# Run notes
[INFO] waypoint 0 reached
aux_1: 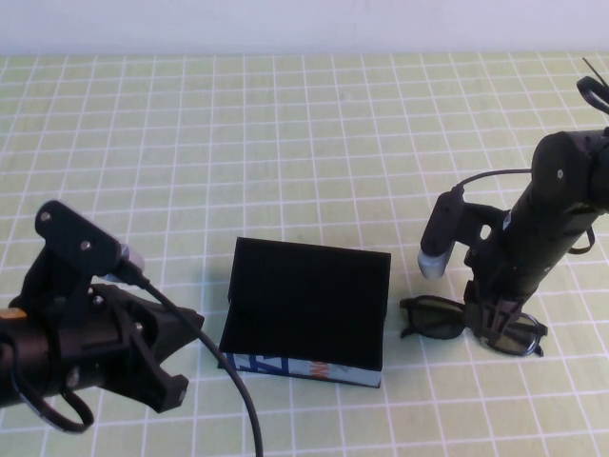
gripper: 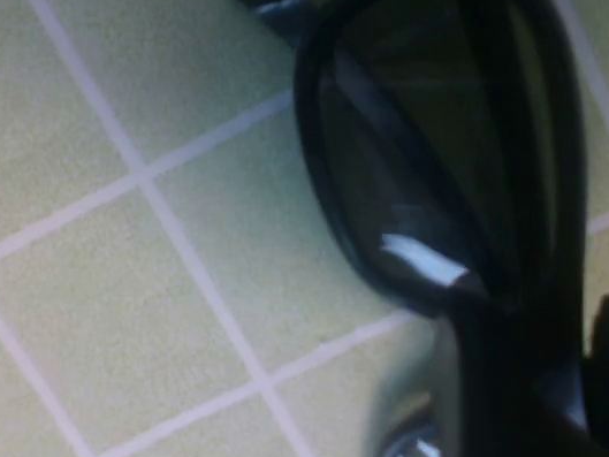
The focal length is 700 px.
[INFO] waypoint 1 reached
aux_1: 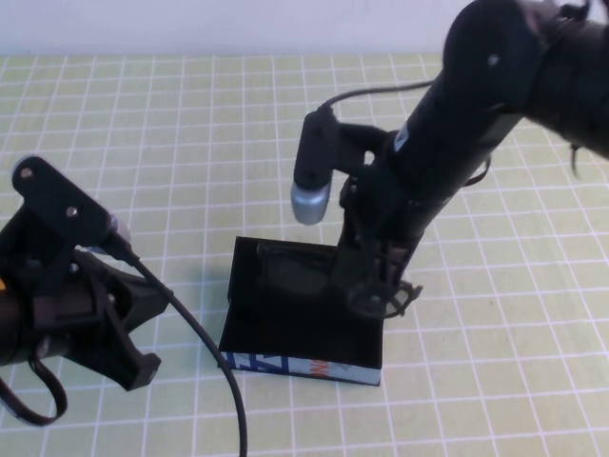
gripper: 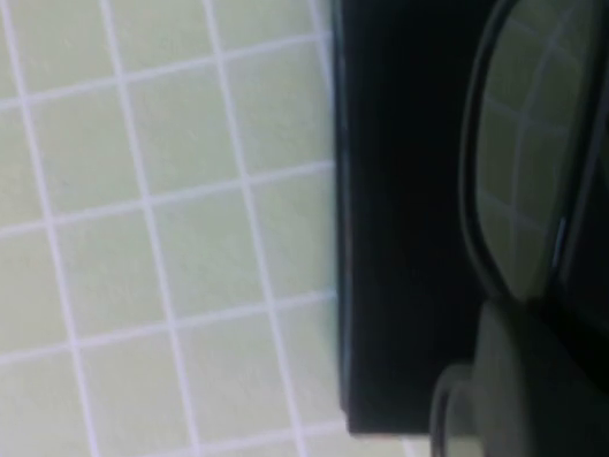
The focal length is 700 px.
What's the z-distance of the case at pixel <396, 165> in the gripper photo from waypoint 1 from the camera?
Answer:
approx. 243 mm
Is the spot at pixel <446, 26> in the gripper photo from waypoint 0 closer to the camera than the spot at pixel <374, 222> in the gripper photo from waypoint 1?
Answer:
yes
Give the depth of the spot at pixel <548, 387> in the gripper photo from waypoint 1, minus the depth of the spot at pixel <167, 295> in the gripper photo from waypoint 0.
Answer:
-52 mm
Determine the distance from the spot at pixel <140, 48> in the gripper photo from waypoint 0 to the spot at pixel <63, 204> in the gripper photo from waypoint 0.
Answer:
approx. 35 mm
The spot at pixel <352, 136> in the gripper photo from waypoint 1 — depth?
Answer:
approx. 244 mm
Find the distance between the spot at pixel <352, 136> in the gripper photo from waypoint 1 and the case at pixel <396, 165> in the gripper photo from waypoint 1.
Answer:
approx. 18 mm
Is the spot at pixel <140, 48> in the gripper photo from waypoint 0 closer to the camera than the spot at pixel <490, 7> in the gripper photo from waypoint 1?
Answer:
yes
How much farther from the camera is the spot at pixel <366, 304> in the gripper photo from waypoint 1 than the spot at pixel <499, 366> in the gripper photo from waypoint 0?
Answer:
148 mm
